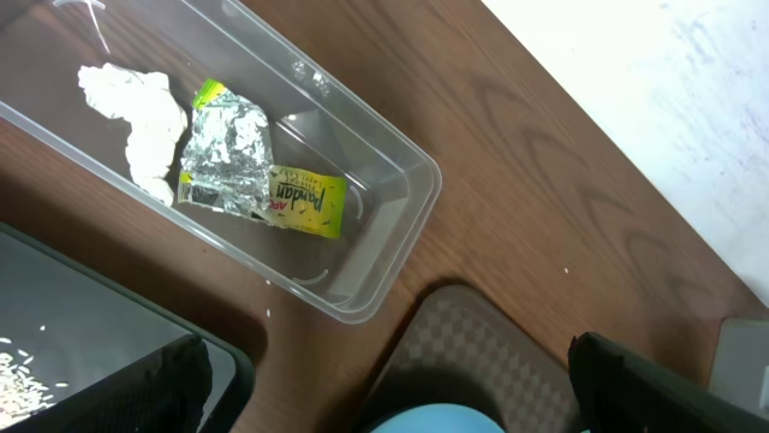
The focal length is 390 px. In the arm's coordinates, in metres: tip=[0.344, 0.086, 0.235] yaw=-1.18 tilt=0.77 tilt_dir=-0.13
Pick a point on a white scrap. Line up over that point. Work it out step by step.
White scrap: at (126, 94)
Where the gripper would land: (251, 310)
Offset right in the picture: about -0.097 m
Offset up in the picture: about 0.145 m
Picture right, in the arm's axes = (cos(yaw), sin(yaw)) = (cos(-1.18), sin(-1.18)) = (0.381, -0.925)
Picture up, in the arm's axes = (-sin(yaw), cos(yaw)) = (0.925, 0.381)
Move = offset right * picture right + offset up * picture up = -0.097 * (0.381, -0.925) + 0.145 * (0.925, 0.381) = (0.097, 0.145) m
Target = tip + move = (0.344, 0.086) + (0.097, 0.145) = (0.441, 0.231) m
Length of the move = sqrt(0.097^2 + 0.145^2) = 0.174 m
Lined up before moving (within 0.02 m)? 0.174 >= 0.02, so no
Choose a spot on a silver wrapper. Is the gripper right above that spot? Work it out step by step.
Silver wrapper: at (228, 150)
Where the gripper would land: (251, 310)
Offset right in the picture: about -0.030 m
Offset up in the picture: about 0.117 m
Picture right, in the arm's axes = (cos(yaw), sin(yaw)) = (cos(-1.18), sin(-1.18)) = (0.381, -0.925)
Picture up, in the arm's axes = (-sin(yaw), cos(yaw)) = (0.925, 0.381)
Move = offset right * picture right + offset up * picture up = -0.030 * (0.381, -0.925) + 0.117 * (0.925, 0.381) = (0.097, 0.072) m
Target = tip + move = (0.344, 0.086) + (0.097, 0.072) = (0.441, 0.158) m
Length of the move = sqrt(0.097^2 + 0.072^2) = 0.121 m
Lined up (within 0.02 m)? 0.121 >= 0.02, so no
